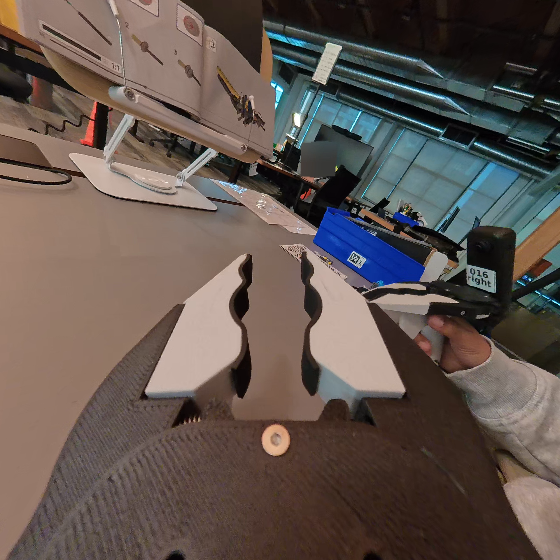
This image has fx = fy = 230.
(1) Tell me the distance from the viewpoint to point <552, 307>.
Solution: 400.6 centimeters
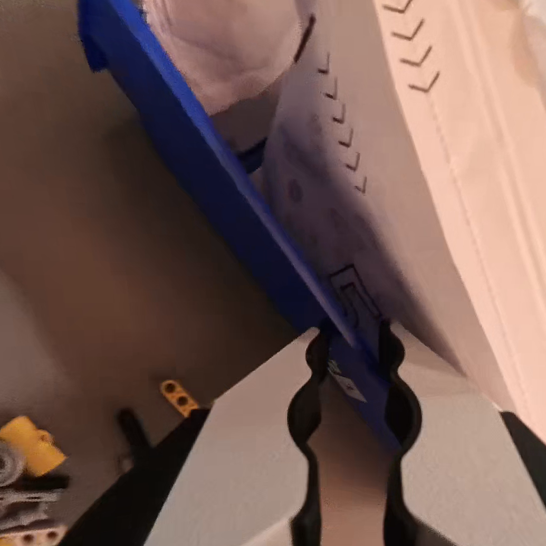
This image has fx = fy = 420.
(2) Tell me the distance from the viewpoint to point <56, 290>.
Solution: 20.4 centimeters
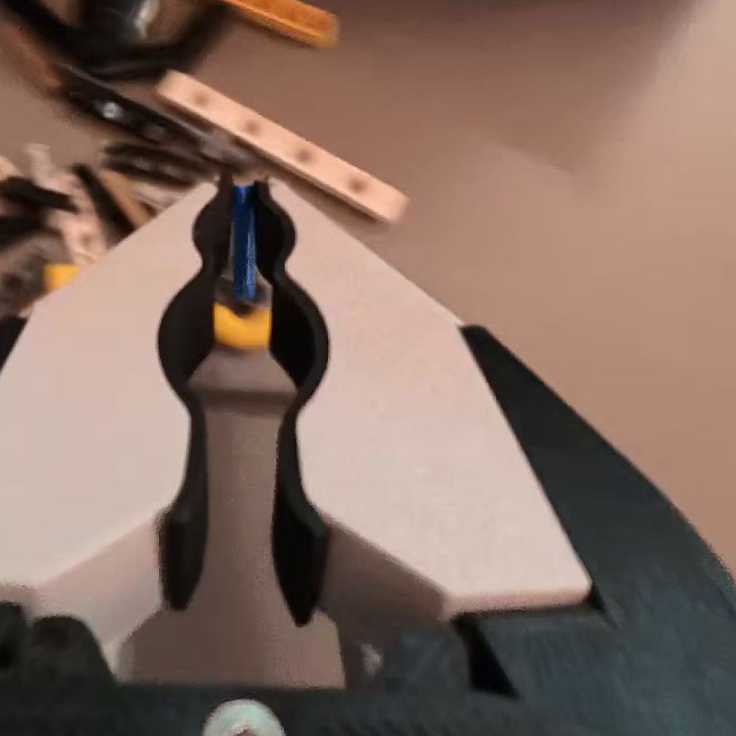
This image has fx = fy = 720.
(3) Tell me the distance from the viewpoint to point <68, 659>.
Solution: 5.9 centimeters
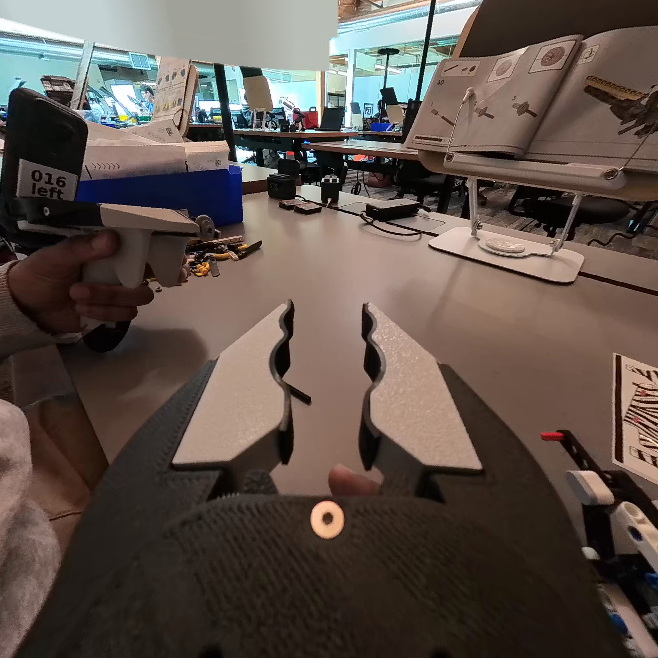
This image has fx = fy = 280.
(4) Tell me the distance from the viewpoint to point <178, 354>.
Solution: 26.2 centimeters
